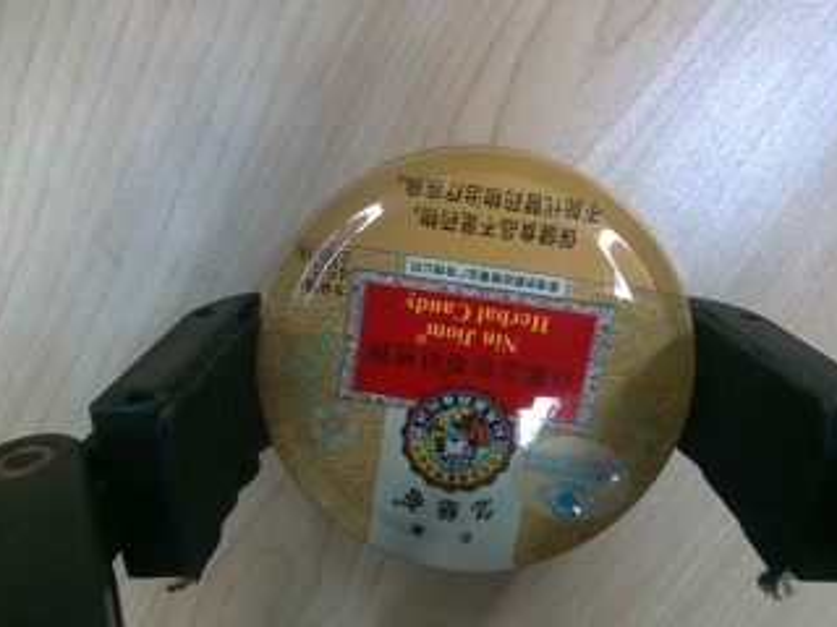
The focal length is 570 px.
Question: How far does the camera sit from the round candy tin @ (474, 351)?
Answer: 0.084 meters

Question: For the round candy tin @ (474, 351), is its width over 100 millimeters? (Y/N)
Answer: N

